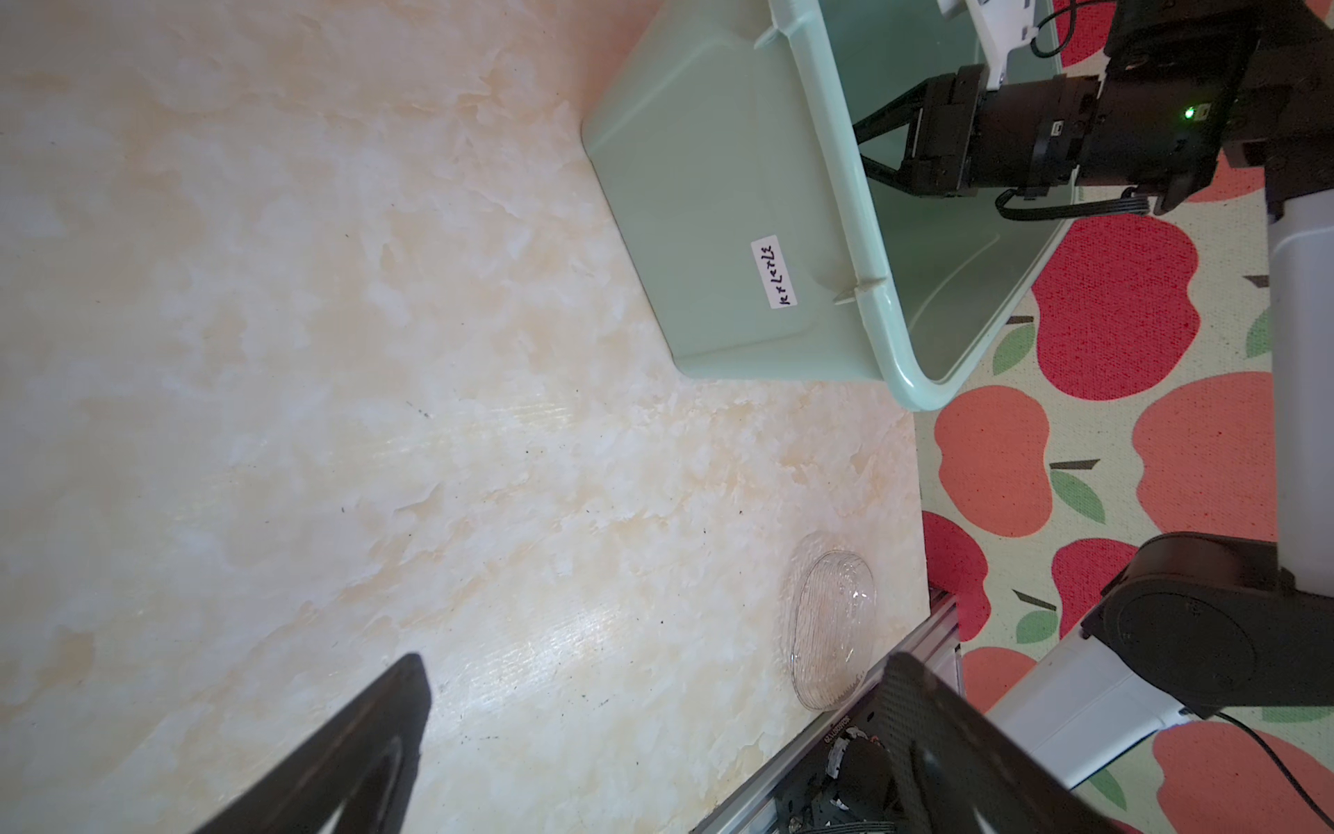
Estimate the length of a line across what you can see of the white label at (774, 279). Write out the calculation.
True span: about 3.7 cm
Opposite edges: (762, 239), (784, 307)
Span in the image = sqrt((784 - 762)^2 + (307 - 239)^2) = 71 px
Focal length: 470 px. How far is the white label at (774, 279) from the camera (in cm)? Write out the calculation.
Distance = focal length * true span / span in the image = 470 * 3.7 / 71 = 24.5 cm
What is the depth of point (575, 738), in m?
0.32
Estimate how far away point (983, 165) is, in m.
0.30
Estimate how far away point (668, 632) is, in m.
0.37
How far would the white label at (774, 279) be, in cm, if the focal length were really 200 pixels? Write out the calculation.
Distance = focal length * true span / span in the image = 200 * 3.7 / 71 = 10.4 cm
